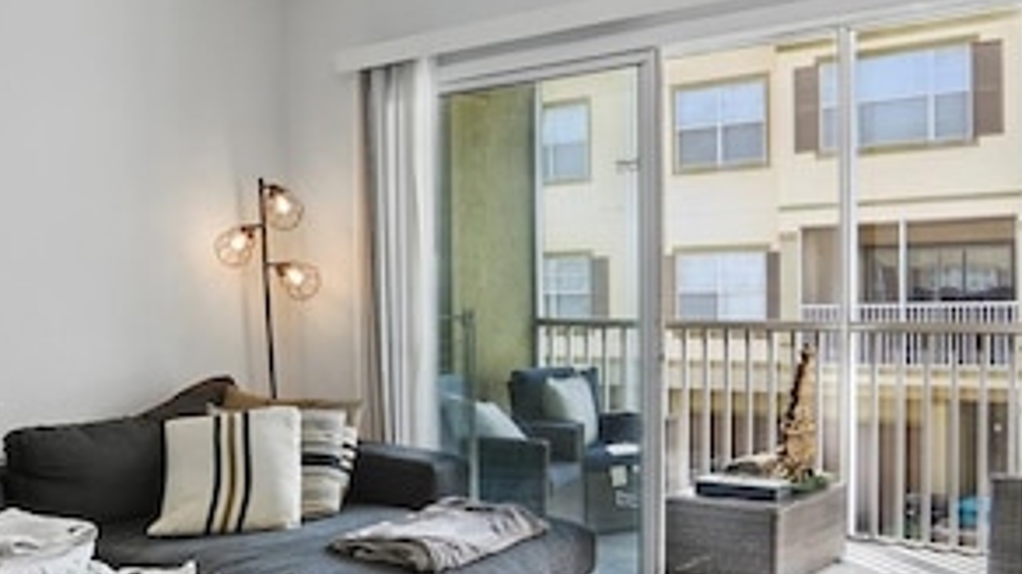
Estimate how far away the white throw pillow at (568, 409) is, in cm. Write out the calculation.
Opposite edges: (582, 374), (583, 443)
Physical span ~ 25.0 cm
Span in pixels = sqrt((583 - 582)**2 + (443 - 374)**2) = 69 px
Focal length ~ 1170 px
Distance = focal length * physical span / span in pixels = 1170 * 25.0 / 69 = 423.9 cm
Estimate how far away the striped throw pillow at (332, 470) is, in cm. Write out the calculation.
Opposite edges: (328, 408), (329, 517)
Physical span ~ 37.4 cm
Span in pixels = sqrt((329 - 328)**2 + (517 - 408)**2) = 109 px
Distance = focal length * physical span / span in pixels = 1170 * 37.4 / 109 = 401.4 cm
